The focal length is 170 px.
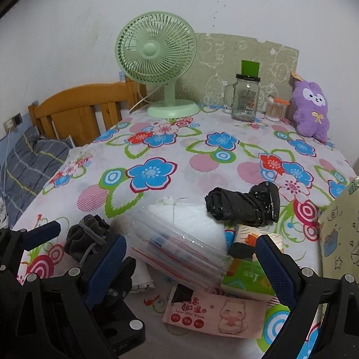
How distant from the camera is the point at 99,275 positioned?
0.070 m

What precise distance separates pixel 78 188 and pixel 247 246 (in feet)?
0.908

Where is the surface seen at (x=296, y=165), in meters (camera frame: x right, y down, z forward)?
(0.239, -0.033, 0.289)

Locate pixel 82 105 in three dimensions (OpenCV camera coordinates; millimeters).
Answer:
(-487, -373, 690)

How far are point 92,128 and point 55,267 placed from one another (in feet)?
2.574

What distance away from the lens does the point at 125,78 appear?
0.561m

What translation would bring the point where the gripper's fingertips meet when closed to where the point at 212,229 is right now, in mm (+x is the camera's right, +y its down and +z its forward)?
(25, 8, 44)

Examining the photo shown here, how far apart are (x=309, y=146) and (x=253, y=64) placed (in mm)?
270

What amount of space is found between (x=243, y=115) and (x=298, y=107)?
0.196m

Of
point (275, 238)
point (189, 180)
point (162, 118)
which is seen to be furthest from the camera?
point (162, 118)

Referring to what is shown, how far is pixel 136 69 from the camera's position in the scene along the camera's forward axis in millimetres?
366

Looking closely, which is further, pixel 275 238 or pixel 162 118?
pixel 162 118

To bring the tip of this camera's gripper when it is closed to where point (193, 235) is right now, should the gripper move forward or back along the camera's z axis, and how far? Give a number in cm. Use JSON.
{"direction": "forward", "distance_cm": 4.0}

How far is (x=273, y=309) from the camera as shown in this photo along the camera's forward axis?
0.112m

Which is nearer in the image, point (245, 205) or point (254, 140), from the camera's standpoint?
point (245, 205)

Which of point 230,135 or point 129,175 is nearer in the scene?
point 129,175

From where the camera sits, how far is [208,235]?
16.6cm

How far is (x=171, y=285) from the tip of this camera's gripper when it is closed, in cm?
6.5

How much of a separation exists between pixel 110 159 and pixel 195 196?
0.634 feet

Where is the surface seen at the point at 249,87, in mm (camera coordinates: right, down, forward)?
(189, -257, 391)

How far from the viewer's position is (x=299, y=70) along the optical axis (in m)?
0.389

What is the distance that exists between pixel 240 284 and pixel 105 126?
0.828 m

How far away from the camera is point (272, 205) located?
17.9 centimetres

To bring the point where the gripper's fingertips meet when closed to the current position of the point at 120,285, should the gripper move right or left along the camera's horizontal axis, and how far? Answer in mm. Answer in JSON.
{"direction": "left", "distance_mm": 49}

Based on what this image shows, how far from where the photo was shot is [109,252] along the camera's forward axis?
0.087 metres

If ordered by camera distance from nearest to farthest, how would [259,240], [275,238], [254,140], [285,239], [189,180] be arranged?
[259,240] < [275,238] < [285,239] < [189,180] < [254,140]

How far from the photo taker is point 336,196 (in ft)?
0.709
